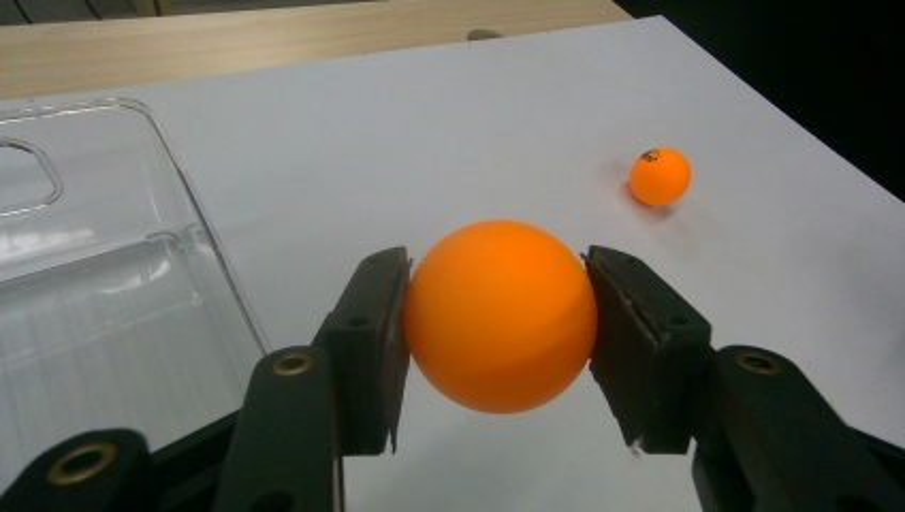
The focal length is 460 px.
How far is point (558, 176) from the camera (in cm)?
32.8
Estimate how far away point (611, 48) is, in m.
0.466
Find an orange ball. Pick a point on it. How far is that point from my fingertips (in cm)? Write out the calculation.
Where the fingertips would meet: at (492, 286), depth ≈ 11.4 cm
Orange ball: at (500, 304), depth ≈ 7.5 cm
Forward = object depth − fingertip depth = 7.5 − 11.4 = -3.9 cm
Right of the fingertips ≈ -0.2 cm
Down from the fingertips ≈ 0.0 cm
Straight-line distance = √(forward² + right² + down²) = √((-3.9)² + (-0.2)² + 0.0²) = 3.9 cm
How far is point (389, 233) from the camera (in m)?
0.260
